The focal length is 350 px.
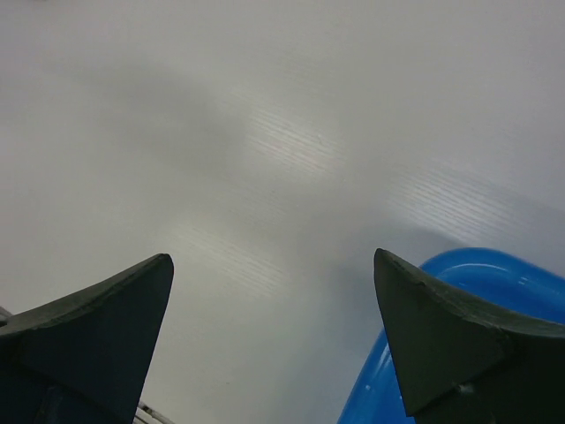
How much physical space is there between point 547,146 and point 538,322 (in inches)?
10.81

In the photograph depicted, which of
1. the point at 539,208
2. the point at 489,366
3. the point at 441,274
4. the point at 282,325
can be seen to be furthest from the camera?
the point at 282,325

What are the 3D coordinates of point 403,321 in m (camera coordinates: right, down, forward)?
(0.039, 0.035, 0.113)

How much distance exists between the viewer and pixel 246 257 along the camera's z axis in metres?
0.36

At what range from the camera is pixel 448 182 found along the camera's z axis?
303 mm

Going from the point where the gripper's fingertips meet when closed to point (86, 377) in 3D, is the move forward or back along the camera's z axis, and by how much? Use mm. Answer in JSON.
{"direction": "back", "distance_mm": 64}

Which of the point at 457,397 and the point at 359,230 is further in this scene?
the point at 359,230

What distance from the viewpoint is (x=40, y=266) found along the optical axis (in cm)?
42.9

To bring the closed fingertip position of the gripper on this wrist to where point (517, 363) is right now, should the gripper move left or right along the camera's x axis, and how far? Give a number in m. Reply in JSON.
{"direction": "right", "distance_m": 0.044}

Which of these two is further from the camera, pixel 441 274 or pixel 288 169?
pixel 288 169

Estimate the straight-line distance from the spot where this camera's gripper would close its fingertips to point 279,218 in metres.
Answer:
0.20

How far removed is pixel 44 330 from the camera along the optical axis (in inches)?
2.80

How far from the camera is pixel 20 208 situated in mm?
433

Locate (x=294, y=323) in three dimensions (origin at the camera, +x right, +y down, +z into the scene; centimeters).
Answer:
(1.0, 10.8, 34.6)

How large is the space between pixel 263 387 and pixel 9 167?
16.13 inches

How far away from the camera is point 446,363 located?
0.08 metres

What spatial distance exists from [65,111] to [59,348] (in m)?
0.42

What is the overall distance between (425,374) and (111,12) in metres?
0.46

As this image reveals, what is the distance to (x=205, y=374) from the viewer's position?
1.232 ft

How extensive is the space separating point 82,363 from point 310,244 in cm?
26.5

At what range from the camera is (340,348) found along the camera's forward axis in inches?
13.19

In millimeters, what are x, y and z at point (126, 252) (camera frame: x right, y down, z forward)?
(-179, 43, 394)

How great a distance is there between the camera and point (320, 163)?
33.2 centimetres

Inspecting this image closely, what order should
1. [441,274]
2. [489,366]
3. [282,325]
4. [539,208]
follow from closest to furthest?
[489,366]
[441,274]
[539,208]
[282,325]

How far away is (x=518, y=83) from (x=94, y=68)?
43.0 cm

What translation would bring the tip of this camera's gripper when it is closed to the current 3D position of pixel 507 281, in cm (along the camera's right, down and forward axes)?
(12.9, 1.8, 4.3)

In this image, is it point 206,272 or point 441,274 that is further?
point 206,272
